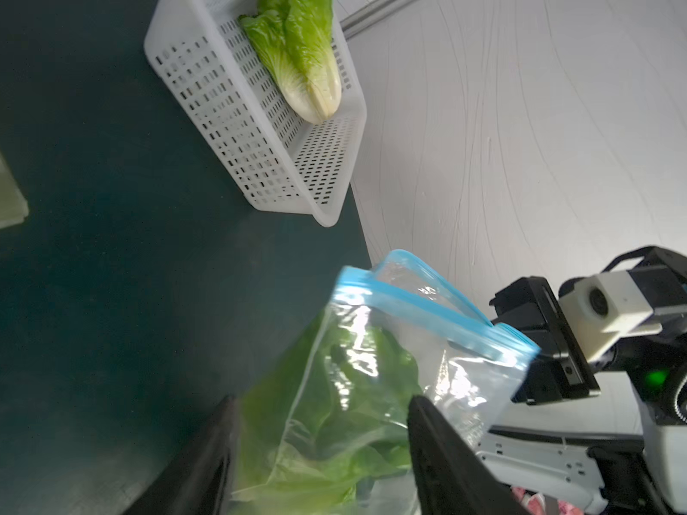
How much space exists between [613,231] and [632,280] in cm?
49.4

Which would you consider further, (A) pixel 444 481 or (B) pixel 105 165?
(B) pixel 105 165

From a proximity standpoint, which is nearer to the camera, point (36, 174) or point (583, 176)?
point (36, 174)

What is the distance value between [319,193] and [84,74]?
239 mm

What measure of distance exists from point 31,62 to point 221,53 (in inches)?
4.77

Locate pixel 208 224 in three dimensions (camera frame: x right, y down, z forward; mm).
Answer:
(-140, -32, 287)

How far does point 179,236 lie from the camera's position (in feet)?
0.84

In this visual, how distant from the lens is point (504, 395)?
133 mm

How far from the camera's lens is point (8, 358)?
0.15 metres

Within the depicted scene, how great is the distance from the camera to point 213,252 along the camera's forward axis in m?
0.29

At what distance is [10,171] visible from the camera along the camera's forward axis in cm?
15.2

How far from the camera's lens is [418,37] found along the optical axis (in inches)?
24.69

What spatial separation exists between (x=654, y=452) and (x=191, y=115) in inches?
23.96

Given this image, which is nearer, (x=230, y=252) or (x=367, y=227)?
(x=230, y=252)

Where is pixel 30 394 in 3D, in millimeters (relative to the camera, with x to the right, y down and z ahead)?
(-180, 74, 156)

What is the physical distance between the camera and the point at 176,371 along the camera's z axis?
236 millimetres

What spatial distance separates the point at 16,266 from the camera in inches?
6.16

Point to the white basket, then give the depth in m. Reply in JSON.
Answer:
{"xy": [230, 134], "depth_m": 0.268}
